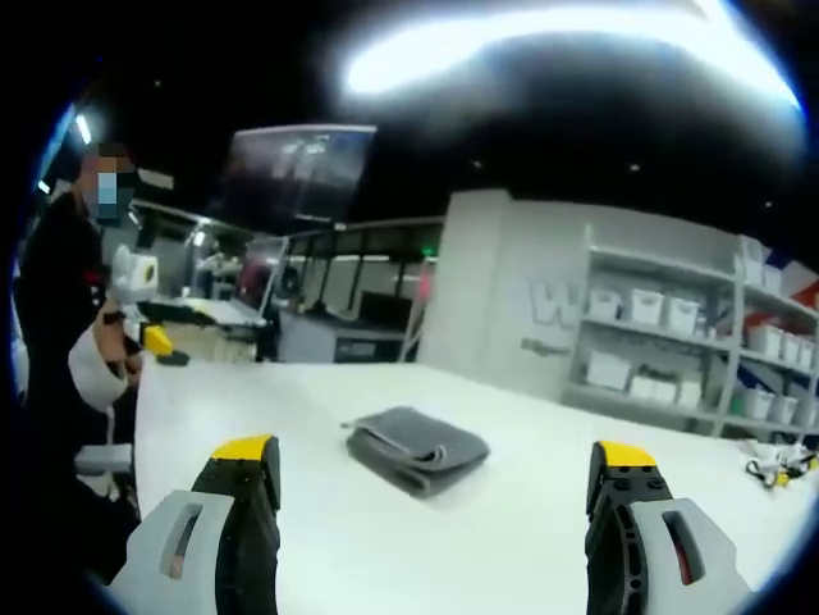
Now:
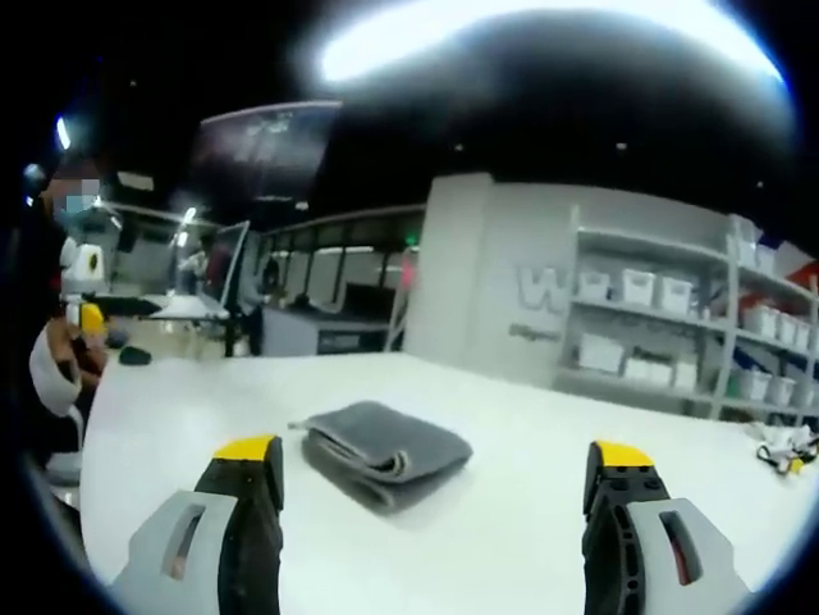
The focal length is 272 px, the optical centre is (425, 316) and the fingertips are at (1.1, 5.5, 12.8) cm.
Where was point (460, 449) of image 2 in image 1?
[481, 448]
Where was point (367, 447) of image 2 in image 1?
[408, 443]
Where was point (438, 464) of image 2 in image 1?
[465, 458]
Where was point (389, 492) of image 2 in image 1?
[427, 479]
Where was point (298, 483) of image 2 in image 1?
[343, 475]
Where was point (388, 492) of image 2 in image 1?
[426, 479]
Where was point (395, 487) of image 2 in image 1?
[432, 475]
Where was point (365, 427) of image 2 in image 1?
[404, 427]
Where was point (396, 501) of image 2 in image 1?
[432, 487]
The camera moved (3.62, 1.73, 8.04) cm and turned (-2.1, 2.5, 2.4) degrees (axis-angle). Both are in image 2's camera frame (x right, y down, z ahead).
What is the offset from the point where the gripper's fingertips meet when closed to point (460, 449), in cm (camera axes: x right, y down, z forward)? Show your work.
Match in image 1: (481, 448)
Lens distortion: too large to triangulate
Depth by eye ≈ 33.8 cm
Right of the camera ≈ 4.7 cm
Down from the camera ≈ 18.0 cm
Offset = (right, down, depth) − fingertips = (4.7, 18.0, 33.8) − (1.1, 5.5, 12.8) = (3.6, 12.5, 21.0) cm
Is that point where the fingertips would close? no
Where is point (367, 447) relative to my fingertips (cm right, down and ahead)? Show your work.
Match in image 1: (408, 443)
Lens distortion: too large to triangulate
Depth by eye ≈ 29.8 cm
Right of the camera ≈ -7.0 cm
Down from the camera ≈ 15.9 cm
Offset = (right, down, depth) − fingertips = (-7.0, 15.9, 29.8) − (1.1, 5.5, 12.8) = (-8.1, 10.4, 17.0) cm
Is that point where the fingertips would close? no
